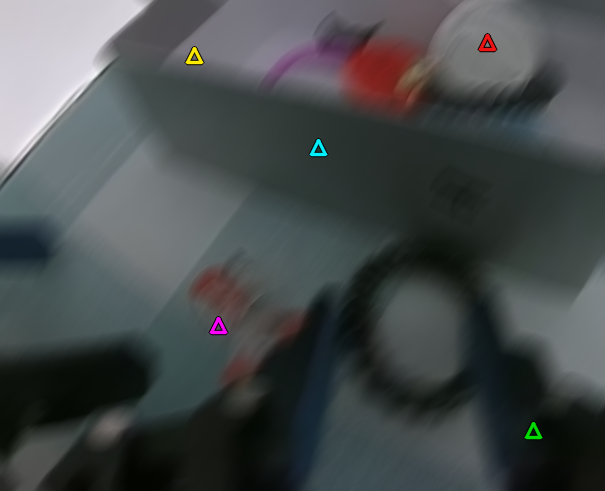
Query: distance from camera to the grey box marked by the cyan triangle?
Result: Maybe 127 millimetres.
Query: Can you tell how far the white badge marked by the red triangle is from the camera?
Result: Looks like 156 millimetres.
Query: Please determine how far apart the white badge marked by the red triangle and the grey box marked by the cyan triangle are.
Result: Roughly 88 millimetres.
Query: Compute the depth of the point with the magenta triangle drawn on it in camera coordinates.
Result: It's roughly 155 millimetres from the lens.
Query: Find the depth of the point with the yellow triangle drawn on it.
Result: I'd estimate 193 millimetres.
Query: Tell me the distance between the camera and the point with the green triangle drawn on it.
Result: Its depth is about 68 millimetres.
